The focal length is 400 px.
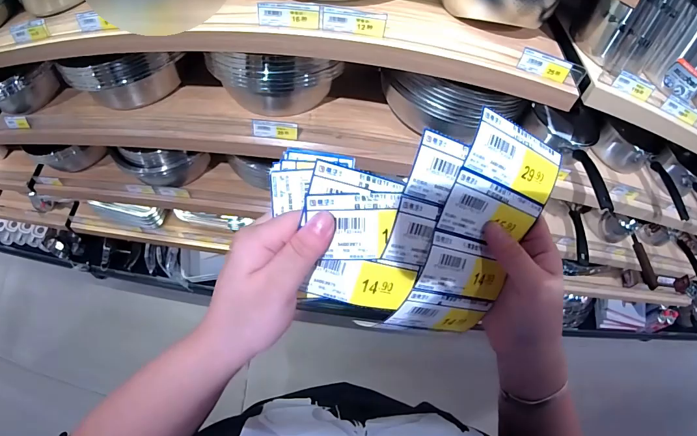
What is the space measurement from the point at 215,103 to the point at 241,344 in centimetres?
62.8

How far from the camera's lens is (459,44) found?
48.9 centimetres

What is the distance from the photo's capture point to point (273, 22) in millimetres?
476

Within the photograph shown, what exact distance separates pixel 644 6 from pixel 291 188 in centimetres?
58.6

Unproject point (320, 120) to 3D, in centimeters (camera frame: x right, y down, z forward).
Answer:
(-5.0, -18.1, 72.3)

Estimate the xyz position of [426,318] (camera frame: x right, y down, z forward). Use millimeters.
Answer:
(54, 69, 267)

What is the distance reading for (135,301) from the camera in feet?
3.871

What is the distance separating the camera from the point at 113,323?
113.7cm

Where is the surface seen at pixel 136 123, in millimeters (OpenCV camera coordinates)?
(-426, -202, 719)

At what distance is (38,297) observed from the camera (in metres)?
1.188

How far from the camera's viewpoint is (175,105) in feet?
2.392

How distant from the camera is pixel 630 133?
764 mm

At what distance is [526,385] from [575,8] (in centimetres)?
61.5

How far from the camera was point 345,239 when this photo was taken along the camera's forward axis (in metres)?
0.229

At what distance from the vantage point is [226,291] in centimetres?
20.8

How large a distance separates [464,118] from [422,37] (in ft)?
0.609
